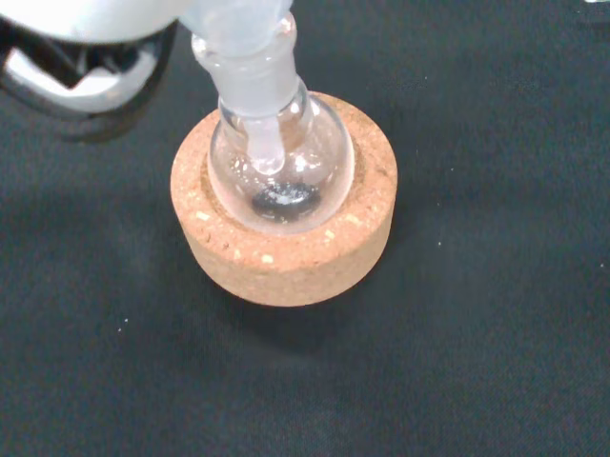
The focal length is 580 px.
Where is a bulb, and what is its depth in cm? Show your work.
Location: (280, 157)
Edge pixels: (210, 143), (336, 114)
Apparent size = √((336 − 210)² + (143 − 114)²) = 129 px
Real size ≈ 4.4 cm
Distance from the camera = focal length × real size ÷ apparent size = 580 × 4.4 ÷ 129 = 19.8 cm
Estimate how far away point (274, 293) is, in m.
0.20
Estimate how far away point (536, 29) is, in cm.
28.4
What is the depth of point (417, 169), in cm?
24.2
